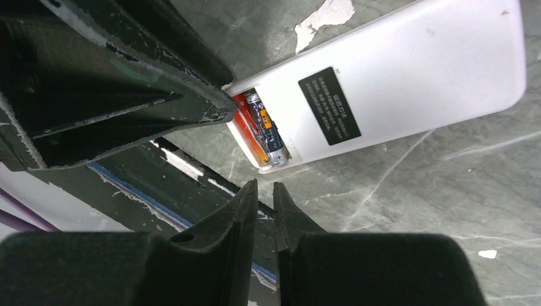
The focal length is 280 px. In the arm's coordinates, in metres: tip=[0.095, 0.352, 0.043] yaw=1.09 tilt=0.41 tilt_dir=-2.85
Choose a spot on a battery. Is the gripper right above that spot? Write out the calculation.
Battery: pixel (269, 135)
Spot straight below the gripper: (274, 167)
Error right in the image ≈ -0.002 m
Error up in the image ≈ 0.024 m
Image right, in the arm's axes = (cos(yaw), sin(yaw)) = (cos(1.09), sin(1.09)) = (0.462, 0.887)
Image up, in the arm's axes = (-sin(yaw), cos(yaw)) = (-0.887, 0.462)
Move = error right × image right + error up × image up = -0.002 × (0.462, 0.887) + 0.024 × (-0.887, 0.462) = (-0.022, 0.009) m
Goal = tip + move = (0.095, 0.352) + (-0.022, 0.009) = (0.073, 0.361) m
Length of the move = √((-0.022)² + 0.009²) = 0.024 m
Lined up (within 0.02 m)? 0.024 ≥ 0.02, so no
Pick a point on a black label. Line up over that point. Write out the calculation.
Black label: pixel (320, 86)
Spot straight below the gripper: (274, 167)
Error right in the image ≈ 0.023 m
Error up in the image ≈ 0.054 m
Image right, in the arm's axes = (cos(yaw), sin(yaw)) = (cos(1.09), sin(1.09)) = (0.462, 0.887)
Image up, in the arm's axes = (-sin(yaw), cos(yaw)) = (-0.887, 0.462)
Move = error right × image right + error up × image up = 0.023 × (0.462, 0.887) + 0.054 × (-0.887, 0.462) = (-0.037, 0.045) m
Goal = tip + move = (0.095, 0.352) + (-0.037, 0.045) = (0.058, 0.397) m
Length of the move = √((-0.037)² + 0.045²) = 0.058 m
Lined up already (within 0.02 m)? 0.058 ≥ 0.02, so no
